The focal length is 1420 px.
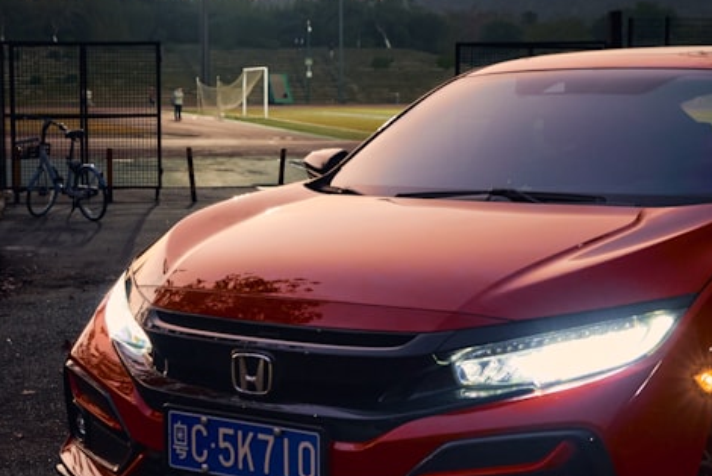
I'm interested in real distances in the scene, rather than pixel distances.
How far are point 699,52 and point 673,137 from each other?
73cm

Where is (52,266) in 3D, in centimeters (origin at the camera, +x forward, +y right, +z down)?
(1307, -283, 26)

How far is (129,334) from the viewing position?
430 cm

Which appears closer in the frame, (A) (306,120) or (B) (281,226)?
(B) (281,226)

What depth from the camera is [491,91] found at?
18.8ft

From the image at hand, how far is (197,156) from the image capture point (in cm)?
3423

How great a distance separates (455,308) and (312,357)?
0.40 meters

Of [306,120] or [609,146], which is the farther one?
[306,120]

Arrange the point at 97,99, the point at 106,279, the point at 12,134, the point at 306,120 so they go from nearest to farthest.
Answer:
the point at 106,279, the point at 12,134, the point at 97,99, the point at 306,120

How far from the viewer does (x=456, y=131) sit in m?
5.54

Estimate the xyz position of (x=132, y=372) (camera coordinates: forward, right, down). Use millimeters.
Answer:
(4163, -662, 397)

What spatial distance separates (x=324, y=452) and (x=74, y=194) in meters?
14.9

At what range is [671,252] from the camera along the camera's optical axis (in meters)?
4.08

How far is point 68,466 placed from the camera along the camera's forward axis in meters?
4.45

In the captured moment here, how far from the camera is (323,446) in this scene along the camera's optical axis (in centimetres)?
374

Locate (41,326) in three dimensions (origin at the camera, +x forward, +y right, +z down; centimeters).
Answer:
(946, -213, 60)

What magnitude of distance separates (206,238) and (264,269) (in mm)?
533

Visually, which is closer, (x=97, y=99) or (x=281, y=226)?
(x=281, y=226)

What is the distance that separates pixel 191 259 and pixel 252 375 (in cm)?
65

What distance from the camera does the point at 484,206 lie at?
468 cm

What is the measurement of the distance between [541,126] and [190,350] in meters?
1.89

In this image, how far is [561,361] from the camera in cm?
372

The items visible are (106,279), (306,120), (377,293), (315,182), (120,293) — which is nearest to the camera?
(377,293)
